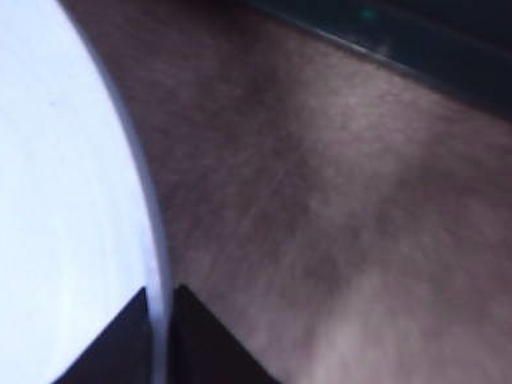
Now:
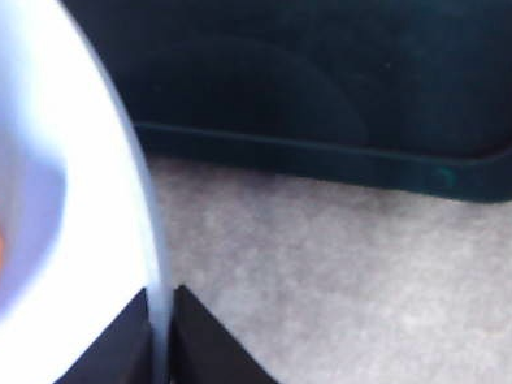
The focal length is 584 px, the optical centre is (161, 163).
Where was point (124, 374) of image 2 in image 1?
on the gripper
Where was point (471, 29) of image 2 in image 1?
out of view
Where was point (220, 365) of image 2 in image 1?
on the gripper
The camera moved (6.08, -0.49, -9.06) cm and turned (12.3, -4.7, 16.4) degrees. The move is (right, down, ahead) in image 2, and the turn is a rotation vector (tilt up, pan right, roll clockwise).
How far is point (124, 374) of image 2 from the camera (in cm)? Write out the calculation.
Match in image 1: it moves with the camera, so can't triangulate
Depth ≈ 8.4 cm
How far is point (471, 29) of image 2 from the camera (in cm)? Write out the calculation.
Match in image 1: out of view, so can't triangulate
Depth ≈ 15.8 cm
